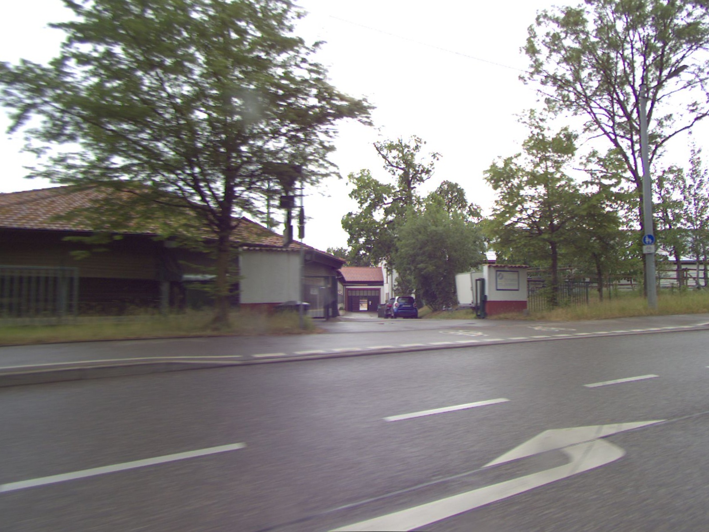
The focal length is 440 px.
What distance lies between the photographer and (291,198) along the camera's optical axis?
36.3 feet

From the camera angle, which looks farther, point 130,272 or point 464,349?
point 130,272

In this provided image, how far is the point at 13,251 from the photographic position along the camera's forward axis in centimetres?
1300

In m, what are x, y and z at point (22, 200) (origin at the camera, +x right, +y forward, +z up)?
(-11.08, 15.40, 2.11)

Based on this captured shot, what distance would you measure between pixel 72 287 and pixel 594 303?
18.0 m

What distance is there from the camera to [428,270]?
27098mm

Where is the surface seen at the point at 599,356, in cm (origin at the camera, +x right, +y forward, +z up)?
(415, 713, -148)

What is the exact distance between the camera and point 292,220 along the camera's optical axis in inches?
469

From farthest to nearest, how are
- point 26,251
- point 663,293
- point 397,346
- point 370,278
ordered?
point 370,278 > point 663,293 > point 26,251 > point 397,346

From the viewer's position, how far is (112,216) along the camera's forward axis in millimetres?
9519

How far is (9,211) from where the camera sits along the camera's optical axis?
1380 cm

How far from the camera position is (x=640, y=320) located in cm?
1238

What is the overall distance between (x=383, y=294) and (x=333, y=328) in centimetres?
6047

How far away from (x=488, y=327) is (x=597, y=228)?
9.65 meters

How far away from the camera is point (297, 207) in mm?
10901

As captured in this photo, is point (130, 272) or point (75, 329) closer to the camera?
point (75, 329)

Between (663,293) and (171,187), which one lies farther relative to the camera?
(663,293)

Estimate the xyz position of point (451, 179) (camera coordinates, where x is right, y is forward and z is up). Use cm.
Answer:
(1188, 5261, 1016)

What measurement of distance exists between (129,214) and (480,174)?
12.8 m

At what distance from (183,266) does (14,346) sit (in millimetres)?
7302

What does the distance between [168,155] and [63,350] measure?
576 cm

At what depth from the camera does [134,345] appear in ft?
24.0

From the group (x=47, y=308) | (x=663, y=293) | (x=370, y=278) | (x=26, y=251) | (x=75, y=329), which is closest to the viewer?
(x=75, y=329)
